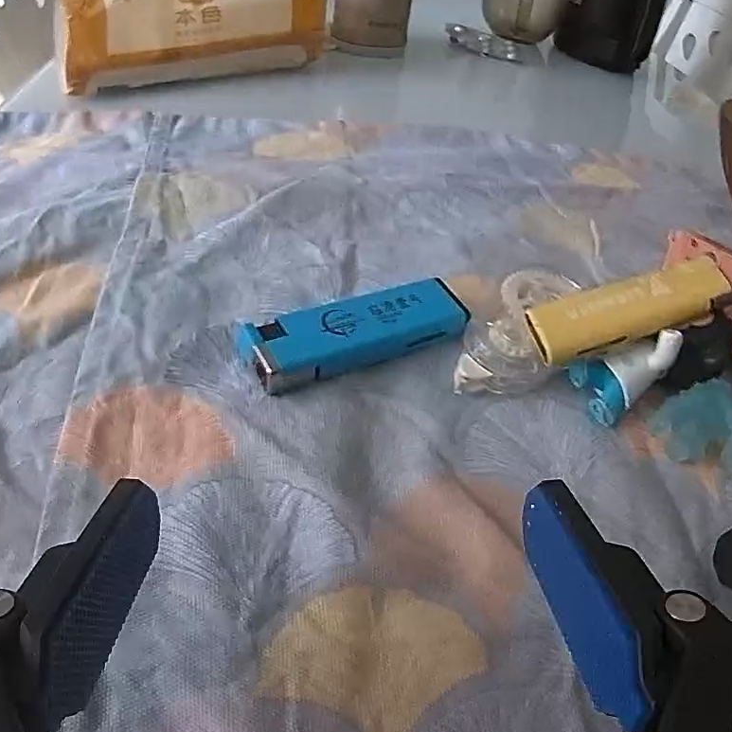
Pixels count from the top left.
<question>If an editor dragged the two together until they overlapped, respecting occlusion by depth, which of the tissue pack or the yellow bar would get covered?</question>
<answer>The tissue pack</answer>
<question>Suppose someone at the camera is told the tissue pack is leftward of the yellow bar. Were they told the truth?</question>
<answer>Yes</answer>
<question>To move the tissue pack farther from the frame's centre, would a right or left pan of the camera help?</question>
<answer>Right</answer>
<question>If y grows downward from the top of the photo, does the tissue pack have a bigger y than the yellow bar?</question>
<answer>No</answer>
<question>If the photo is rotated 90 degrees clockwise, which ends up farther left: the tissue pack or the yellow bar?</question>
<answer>The yellow bar</answer>
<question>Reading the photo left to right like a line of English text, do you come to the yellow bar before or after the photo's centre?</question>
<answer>After</answer>
